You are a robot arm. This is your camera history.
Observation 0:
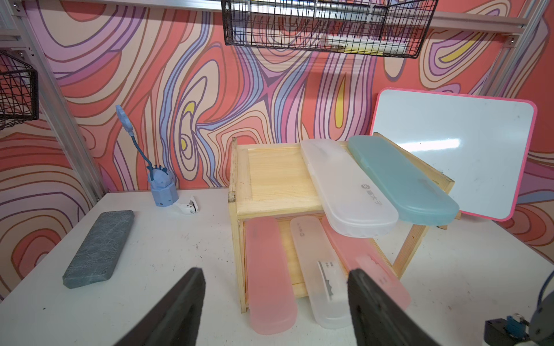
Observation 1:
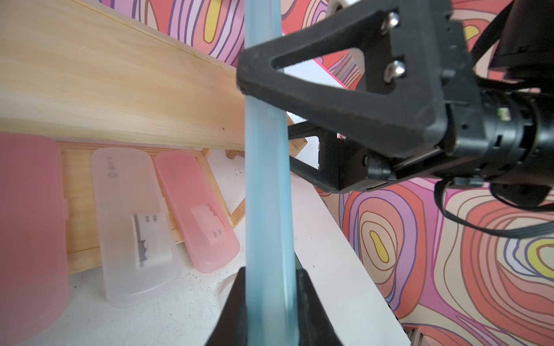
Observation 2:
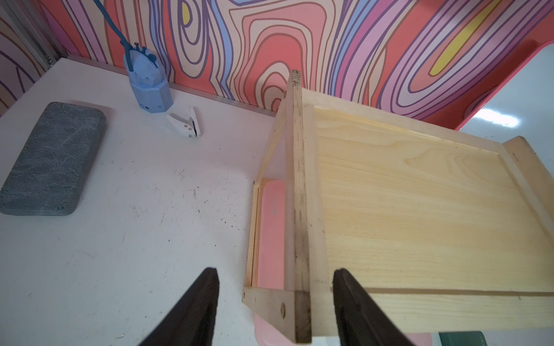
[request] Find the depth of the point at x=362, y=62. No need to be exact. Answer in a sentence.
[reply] The distance between the lens and the point at x=362, y=62 is 39 cm.
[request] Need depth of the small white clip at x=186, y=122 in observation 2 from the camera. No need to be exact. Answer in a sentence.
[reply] Seen from the camera, the small white clip at x=186, y=122 in observation 2 lies at a depth of 39 cm.
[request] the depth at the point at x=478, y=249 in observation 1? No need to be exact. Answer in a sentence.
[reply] The range from the camera to the point at x=478, y=249 in observation 1 is 46 cm.
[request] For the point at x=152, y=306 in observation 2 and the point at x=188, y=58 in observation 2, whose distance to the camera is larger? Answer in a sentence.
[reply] Of the point at x=152, y=306 in observation 2 and the point at x=188, y=58 in observation 2, the camera is farther from the point at x=188, y=58 in observation 2.
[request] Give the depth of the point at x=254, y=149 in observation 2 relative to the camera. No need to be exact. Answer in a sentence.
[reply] The distance between the lens and the point at x=254, y=149 in observation 2 is 41 cm.
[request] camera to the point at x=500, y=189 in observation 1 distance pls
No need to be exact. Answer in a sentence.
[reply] From where the picture was taken, the point at x=500, y=189 in observation 1 is about 12 cm away.
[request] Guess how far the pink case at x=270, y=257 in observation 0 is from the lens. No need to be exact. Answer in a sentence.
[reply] The camera is separated from the pink case at x=270, y=257 in observation 0 by 38 cm.
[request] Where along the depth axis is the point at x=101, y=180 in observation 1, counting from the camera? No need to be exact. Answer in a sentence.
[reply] The point at x=101, y=180 in observation 1 sits 26 cm from the camera.
